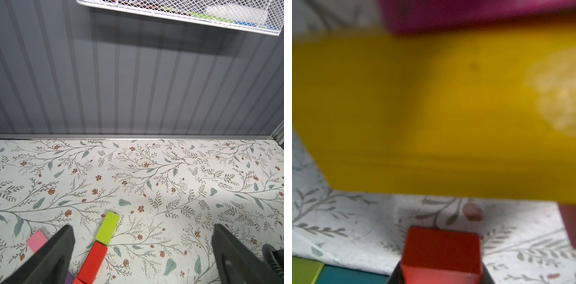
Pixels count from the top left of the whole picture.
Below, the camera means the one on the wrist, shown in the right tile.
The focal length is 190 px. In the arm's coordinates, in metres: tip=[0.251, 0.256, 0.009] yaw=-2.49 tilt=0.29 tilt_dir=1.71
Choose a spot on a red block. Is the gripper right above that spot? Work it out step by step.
Red block: at (440, 259)
Spot straight below the gripper: (444, 269)
Offset right in the image ≈ 0.000 m
Offset up in the image ≈ 0.029 m
Image right, in the arm's axes = (cos(yaw), sin(yaw)) = (cos(-2.49), sin(-2.49)) = (-0.795, -0.606)
Image up, in the arm's axes = (-sin(yaw), cos(yaw)) = (0.606, -0.795)
Move = offset right × image right + offset up × image up = 0.000 × (-0.795, -0.606) + 0.029 × (0.606, -0.795) = (0.018, -0.023) m
Goal = tip + move = (0.251, 0.256) + (0.018, -0.023) = (0.269, 0.233) m
Length of the move = √(0.018² + (-0.023)²) = 0.029 m
Lined up (within 0.02 m)? 0.029 ≥ 0.02, so no
